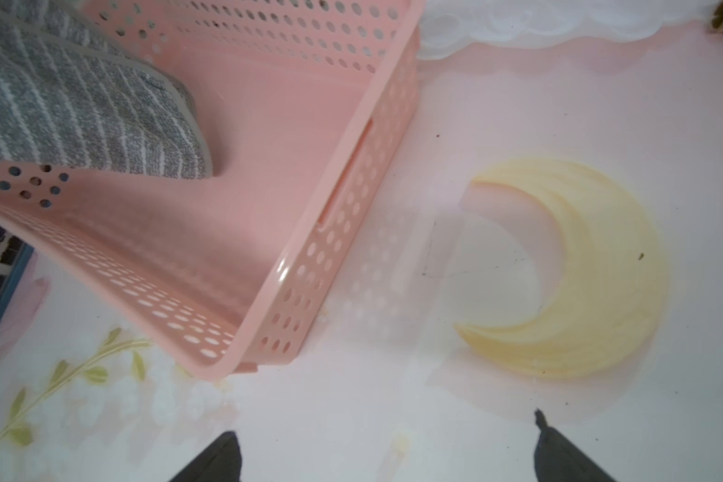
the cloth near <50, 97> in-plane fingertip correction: Left: 23.2 centimetres, then up: 9.2 centimetres
